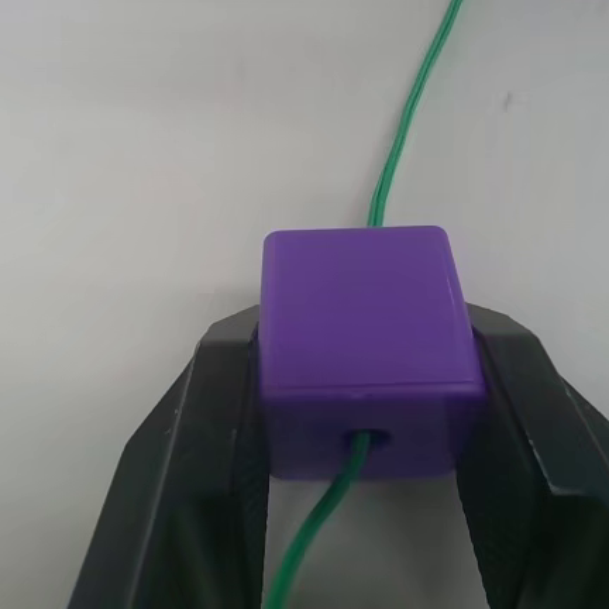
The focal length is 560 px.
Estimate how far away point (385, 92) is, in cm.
12.7
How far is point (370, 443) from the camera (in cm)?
7.8
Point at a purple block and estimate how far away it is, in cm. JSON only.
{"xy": [368, 347], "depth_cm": 7.2}
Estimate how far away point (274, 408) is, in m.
0.071
